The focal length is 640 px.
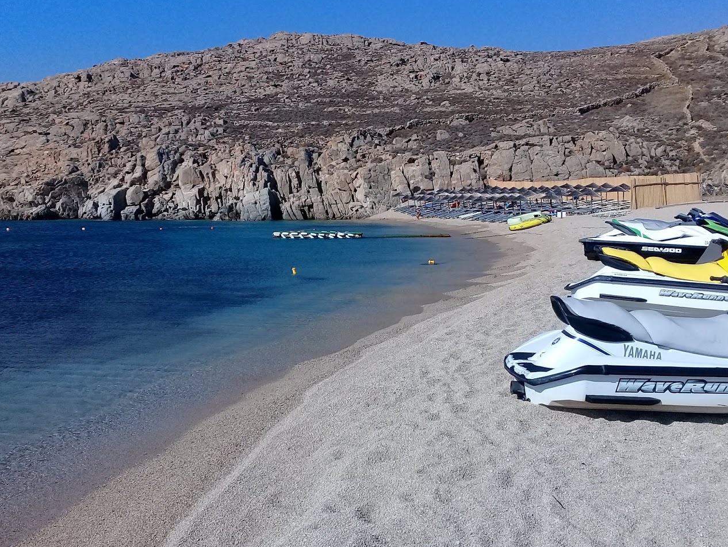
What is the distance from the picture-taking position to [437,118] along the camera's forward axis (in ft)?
247

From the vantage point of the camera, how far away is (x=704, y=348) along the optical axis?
5.23 meters

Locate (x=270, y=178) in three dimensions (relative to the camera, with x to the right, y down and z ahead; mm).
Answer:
(-9637, -9795, 65737)

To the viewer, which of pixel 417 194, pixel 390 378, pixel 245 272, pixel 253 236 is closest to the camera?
pixel 390 378

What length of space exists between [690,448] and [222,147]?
230ft

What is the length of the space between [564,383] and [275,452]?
108 inches

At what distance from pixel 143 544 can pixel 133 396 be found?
4.17m

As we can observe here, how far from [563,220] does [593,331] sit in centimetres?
3169

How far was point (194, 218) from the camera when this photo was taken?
2698 inches

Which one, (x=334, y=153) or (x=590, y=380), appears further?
(x=334, y=153)

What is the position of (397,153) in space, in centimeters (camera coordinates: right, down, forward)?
(351, -1250, 6591)

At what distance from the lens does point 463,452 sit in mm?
5174

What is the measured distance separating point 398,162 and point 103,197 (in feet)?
104

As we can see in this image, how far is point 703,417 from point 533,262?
50.0ft

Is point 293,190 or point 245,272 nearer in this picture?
point 245,272

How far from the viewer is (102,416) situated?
7969mm

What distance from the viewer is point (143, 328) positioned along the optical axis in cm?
1352

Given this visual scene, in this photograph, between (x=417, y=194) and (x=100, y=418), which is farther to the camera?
(x=417, y=194)

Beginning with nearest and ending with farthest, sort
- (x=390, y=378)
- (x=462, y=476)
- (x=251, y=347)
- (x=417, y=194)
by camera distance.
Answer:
1. (x=462, y=476)
2. (x=390, y=378)
3. (x=251, y=347)
4. (x=417, y=194)

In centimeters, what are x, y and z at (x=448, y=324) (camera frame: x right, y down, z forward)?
(142, 85, 1069)

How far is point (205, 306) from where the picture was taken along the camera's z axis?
16056 mm

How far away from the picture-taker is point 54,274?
2530 cm

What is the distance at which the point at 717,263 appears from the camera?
30.7ft
